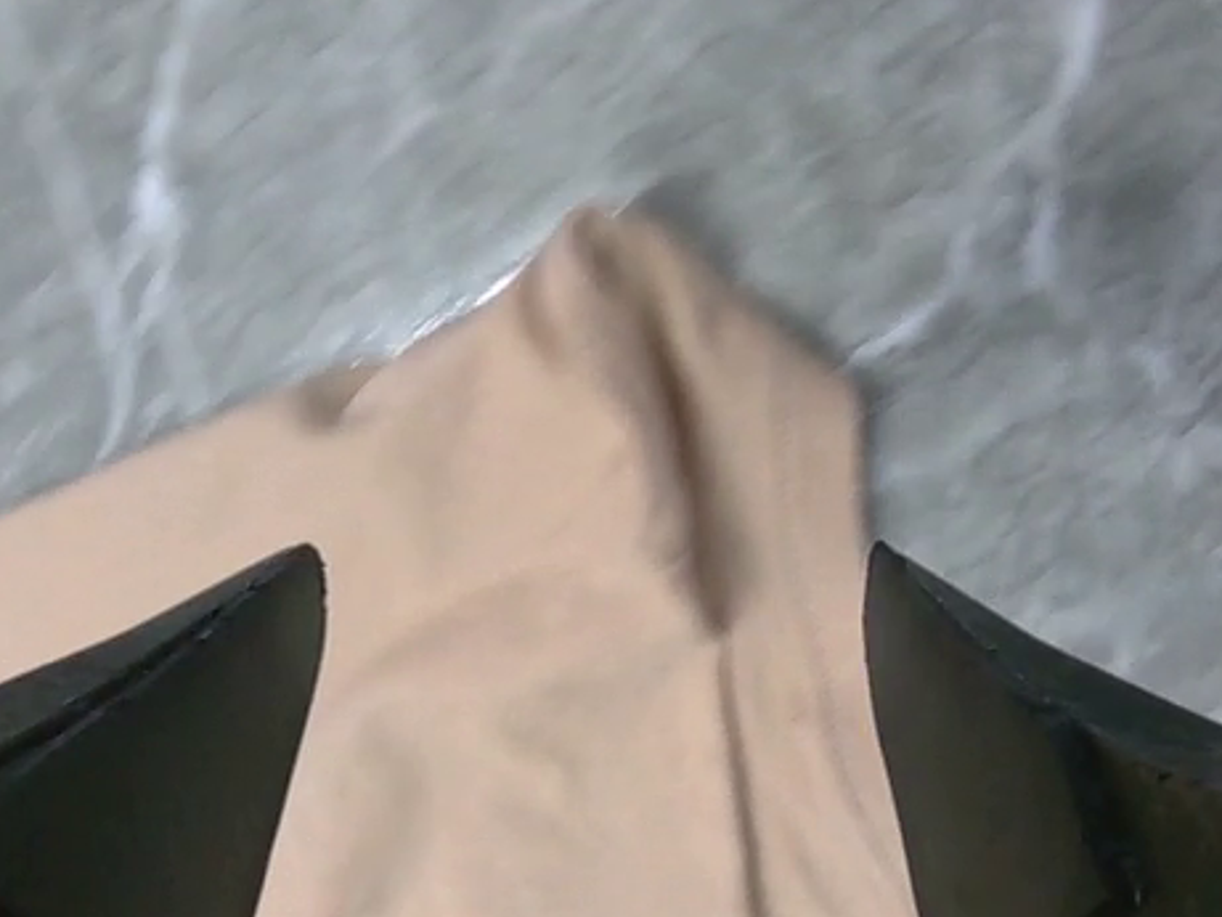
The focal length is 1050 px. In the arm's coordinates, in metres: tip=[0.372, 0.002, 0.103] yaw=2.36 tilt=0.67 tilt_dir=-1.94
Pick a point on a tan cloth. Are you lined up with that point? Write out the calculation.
Tan cloth: pixel (589, 846)
Going straight down, the gripper lands at: (733, 417)
Gap right in the image ≈ -0.036 m
Gap up in the image ≈ -0.121 m
Image right, in the arm's axes = (cos(yaw), sin(yaw)) = (cos(2.36), sin(2.36)) = (-0.710, 0.704)
Image up, in the arm's axes = (-sin(yaw), cos(yaw)) = (-0.704, -0.710)
Move = gap right × image right + gap up × image up = -0.036 × (-0.710, 0.704) + (-0.121) × (-0.704, -0.710) = (0.111, 0.061) m
New position = tip + move = (0.372, 0.002) + (0.111, 0.061) = (0.483, 0.063) m
Length of the move = √(0.111² + 0.061²) = 0.127 m
Lined up (within 0.02 m)? 0.127 ≥ 0.02, so no
